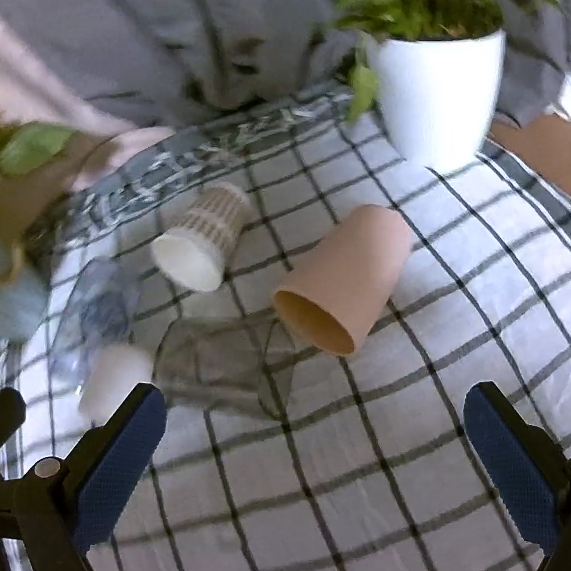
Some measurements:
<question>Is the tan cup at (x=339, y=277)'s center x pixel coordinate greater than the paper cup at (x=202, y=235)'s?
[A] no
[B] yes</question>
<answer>[B]</answer>
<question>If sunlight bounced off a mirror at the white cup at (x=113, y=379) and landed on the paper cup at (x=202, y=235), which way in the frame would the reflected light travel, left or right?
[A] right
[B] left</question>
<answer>[A]</answer>
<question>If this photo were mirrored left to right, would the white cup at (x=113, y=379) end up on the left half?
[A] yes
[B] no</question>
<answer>[B]</answer>
